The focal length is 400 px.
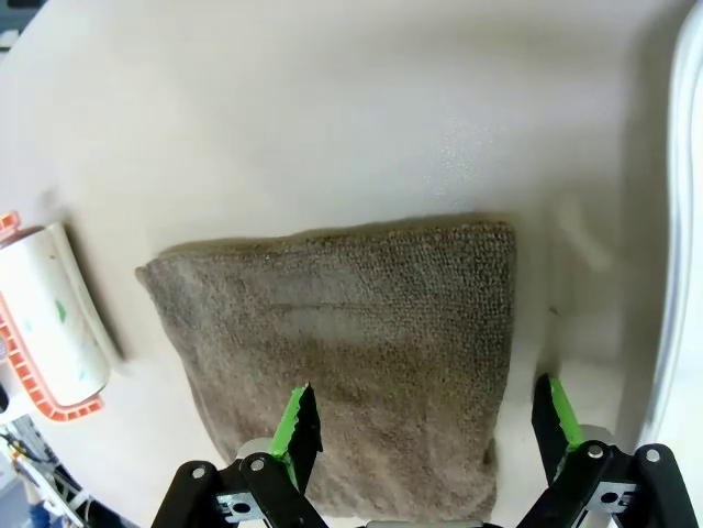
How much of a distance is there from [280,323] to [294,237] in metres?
0.04

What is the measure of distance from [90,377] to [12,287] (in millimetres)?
72

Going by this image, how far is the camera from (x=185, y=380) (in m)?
0.22

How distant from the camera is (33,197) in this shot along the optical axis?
216 millimetres

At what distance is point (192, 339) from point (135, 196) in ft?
0.24

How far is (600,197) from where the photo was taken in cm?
10.3

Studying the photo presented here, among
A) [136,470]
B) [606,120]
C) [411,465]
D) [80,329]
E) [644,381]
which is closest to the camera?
[606,120]

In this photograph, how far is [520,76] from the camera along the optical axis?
0.323 feet

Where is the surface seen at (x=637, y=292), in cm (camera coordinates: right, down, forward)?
(9.6, 0.5, 10.8)

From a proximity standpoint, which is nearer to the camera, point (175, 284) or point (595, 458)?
point (595, 458)

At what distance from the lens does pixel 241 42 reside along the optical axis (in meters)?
0.12

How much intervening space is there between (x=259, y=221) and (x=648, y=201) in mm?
138

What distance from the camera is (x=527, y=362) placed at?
0.439ft

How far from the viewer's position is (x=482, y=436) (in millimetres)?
143

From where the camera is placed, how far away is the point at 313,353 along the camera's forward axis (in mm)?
158

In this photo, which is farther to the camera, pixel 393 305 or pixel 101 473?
pixel 101 473

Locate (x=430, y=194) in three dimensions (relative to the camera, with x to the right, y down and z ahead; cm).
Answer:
(2.7, -2.6, 12.4)

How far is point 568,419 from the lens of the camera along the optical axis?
97 millimetres

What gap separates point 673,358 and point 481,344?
0.08m

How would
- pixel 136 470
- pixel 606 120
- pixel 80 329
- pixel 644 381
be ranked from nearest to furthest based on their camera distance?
pixel 606 120
pixel 644 381
pixel 80 329
pixel 136 470

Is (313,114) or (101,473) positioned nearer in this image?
(313,114)

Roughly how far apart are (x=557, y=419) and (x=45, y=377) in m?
0.26

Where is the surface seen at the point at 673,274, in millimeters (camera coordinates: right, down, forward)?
(107, 0, 100)
